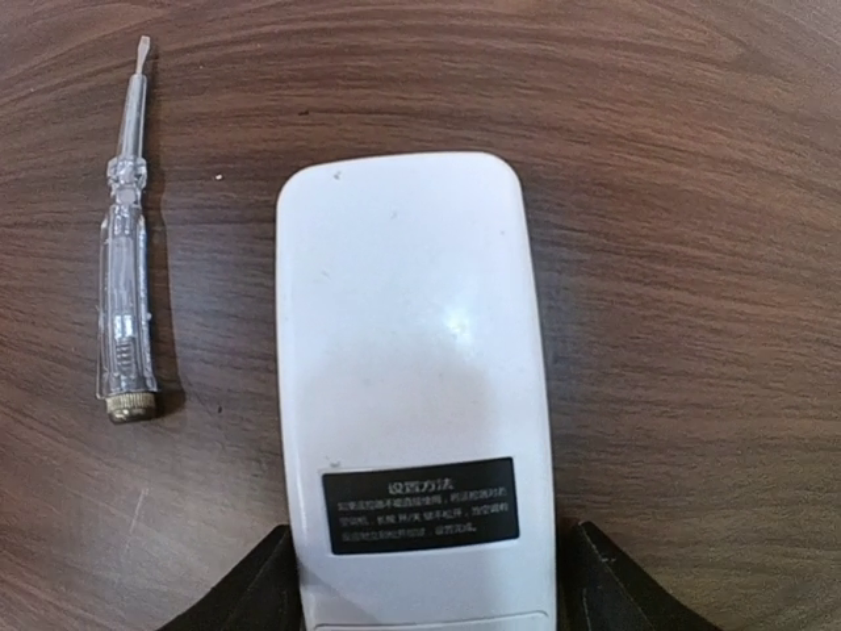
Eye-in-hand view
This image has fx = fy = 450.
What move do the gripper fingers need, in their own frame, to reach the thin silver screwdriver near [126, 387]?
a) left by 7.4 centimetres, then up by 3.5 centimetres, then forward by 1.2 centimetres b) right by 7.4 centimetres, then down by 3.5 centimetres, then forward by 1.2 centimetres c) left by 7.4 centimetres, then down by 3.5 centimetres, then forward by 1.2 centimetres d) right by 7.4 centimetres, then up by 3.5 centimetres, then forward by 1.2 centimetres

a

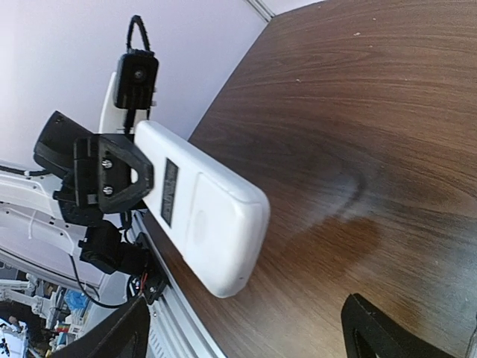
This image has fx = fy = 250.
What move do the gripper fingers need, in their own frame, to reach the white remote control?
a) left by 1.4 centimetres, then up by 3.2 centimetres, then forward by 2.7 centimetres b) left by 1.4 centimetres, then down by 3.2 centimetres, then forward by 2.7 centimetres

a

